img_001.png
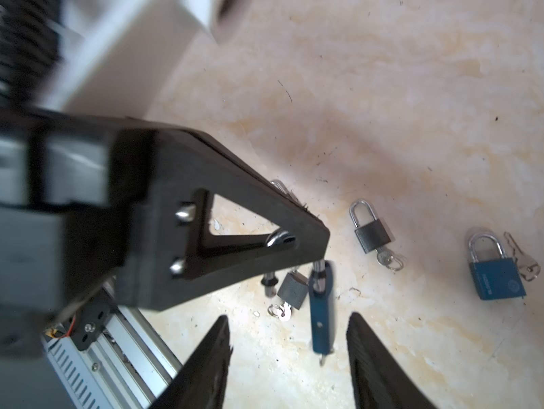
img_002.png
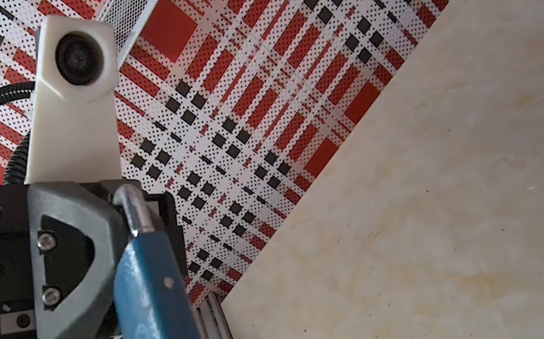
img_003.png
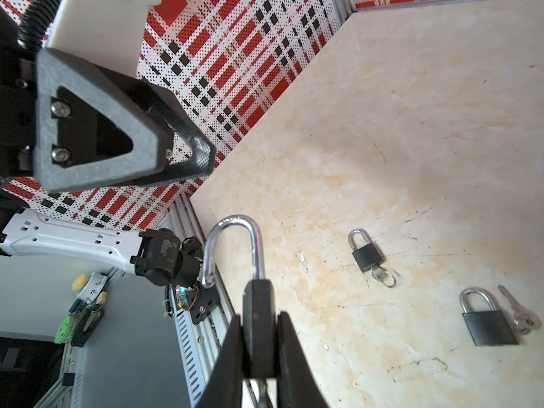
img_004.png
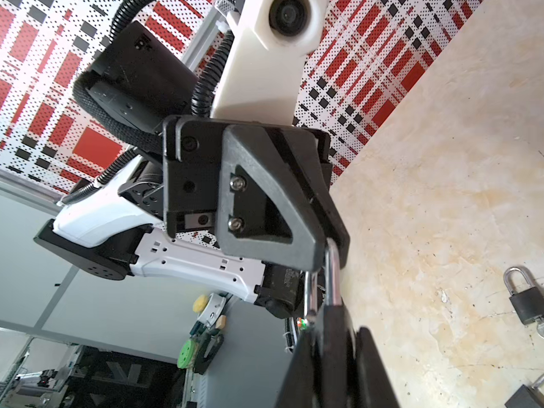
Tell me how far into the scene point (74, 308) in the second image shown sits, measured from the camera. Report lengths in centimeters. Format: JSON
{"estimate_cm": 12.8}
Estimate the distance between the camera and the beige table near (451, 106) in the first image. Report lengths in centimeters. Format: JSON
{"estimate_cm": 27.4}
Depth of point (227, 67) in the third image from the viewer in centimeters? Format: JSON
{"estimate_cm": 63.2}
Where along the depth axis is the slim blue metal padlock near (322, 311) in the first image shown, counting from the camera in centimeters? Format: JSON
{"estimate_cm": 11.4}
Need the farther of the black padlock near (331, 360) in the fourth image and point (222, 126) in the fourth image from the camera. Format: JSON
{"estimate": "point (222, 126) in the fourth image"}
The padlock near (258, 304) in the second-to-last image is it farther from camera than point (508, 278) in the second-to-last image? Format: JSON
{"estimate": false}
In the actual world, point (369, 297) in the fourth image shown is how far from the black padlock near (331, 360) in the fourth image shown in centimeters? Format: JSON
{"estimate_cm": 44.2}
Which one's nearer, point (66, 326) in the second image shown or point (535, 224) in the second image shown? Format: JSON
{"estimate": "point (66, 326) in the second image shown"}
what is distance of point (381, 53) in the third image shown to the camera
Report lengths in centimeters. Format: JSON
{"estimate_cm": 52.6}
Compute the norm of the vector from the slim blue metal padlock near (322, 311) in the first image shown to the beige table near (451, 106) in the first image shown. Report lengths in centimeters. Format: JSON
{"estimate_cm": 30.8}
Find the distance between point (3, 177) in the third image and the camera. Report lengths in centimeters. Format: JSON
{"estimate_cm": 11.1}
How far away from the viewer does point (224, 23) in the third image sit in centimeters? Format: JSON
{"estimate_cm": 57.8}
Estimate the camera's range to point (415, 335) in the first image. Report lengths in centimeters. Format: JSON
{"estimate_cm": 23.4}
